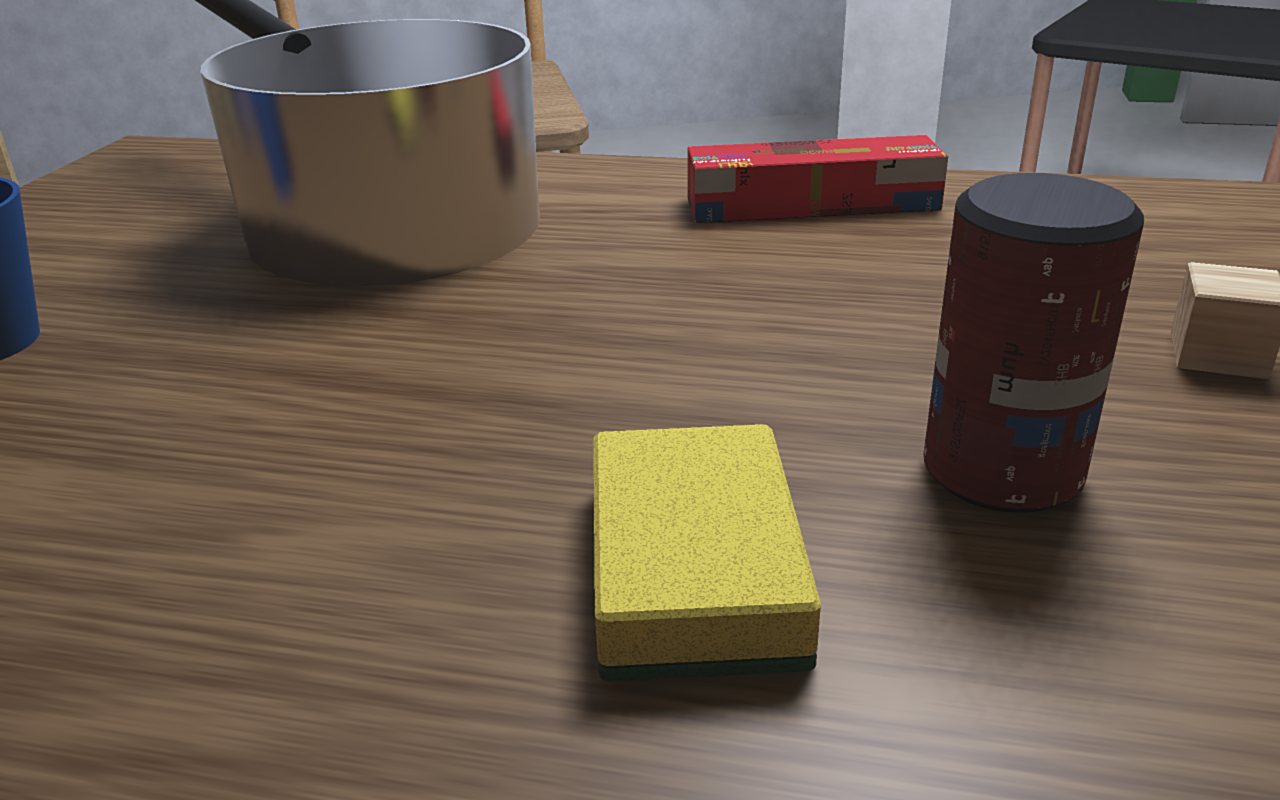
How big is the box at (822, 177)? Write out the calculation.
Actual size ≈ 17.1 cm
Opposite edges: (688, 184), (946, 172)
Size in pixels = √((946 − 688)² + (184 − 172)²) = 258 px
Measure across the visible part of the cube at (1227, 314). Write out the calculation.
Actual size ≈ 5.5 cm
Opposite edges: (1222, 374), (1232, 266)
Size in pixels = √((1232 − 1222)² + (374 − 266)²) = 108 px
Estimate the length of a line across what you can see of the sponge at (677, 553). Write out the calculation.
Actual size ≈ 7.2 cm
Opposite edges: (594, 557), (804, 547)
Size in pixels = √((804 − 594)² + (557 − 547)²) = 210 px
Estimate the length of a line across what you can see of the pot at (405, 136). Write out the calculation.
Actual size ≈ 18.7 cm
Opposite edges: (220, 146), (534, 130)
Size in pixels = √((534 − 220)² + (146 − 130)²) = 314 px
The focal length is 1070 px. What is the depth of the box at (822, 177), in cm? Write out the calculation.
Depth = focal length × actual size ÷ size in pixels = 1070 × 17.1 ÷ 258 = 70.9 cm
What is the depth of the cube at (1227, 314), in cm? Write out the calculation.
Depth = focal length × actual size ÷ size in pixels = 1070 × 5.5 ÷ 108 = 54.5 cm
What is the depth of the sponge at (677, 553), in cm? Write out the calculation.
Depth = focal length × actual size ÷ size in pixels = 1070 × 7.2 ÷ 210 = 36.7 cm
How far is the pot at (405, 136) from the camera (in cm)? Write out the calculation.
Depth = focal length × actual size ÷ size in pixels = 1070 × 18.7 ÷ 314 = 63.7 cm
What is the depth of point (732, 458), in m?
0.419
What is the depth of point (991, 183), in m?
0.411
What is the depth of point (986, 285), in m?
0.390
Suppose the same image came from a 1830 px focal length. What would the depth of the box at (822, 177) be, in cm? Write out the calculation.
Depth = focal length × actual size ÷ size in pixels = 1830 × 17.1 ÷ 258 = 121.3 cm
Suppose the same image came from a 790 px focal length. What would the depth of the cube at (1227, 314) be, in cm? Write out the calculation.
Depth = focal length × actual size ÷ size in pixels = 790 × 5.5 ÷ 108 = 40.2 cm
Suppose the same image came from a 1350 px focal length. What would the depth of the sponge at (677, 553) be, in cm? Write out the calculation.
Depth = focal length × actual size ÷ size in pixels = 1350 × 7.2 ÷ 210 = 46.3 cm
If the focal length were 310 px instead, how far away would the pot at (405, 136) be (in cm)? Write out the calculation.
Depth = focal length × actual size ÷ size in pixels = 310 × 18.7 ÷ 314 = 18.5 cm
